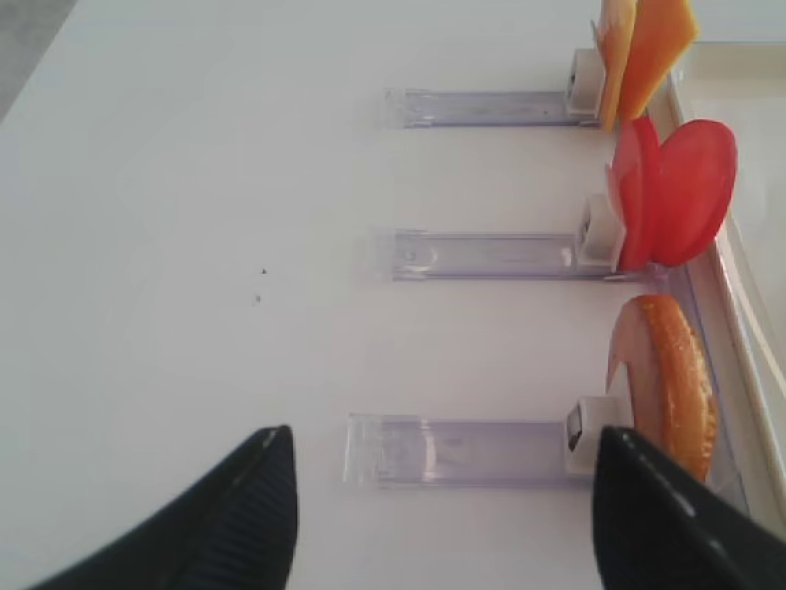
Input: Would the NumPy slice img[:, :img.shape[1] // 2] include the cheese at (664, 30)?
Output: no
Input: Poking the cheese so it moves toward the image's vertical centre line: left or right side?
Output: right
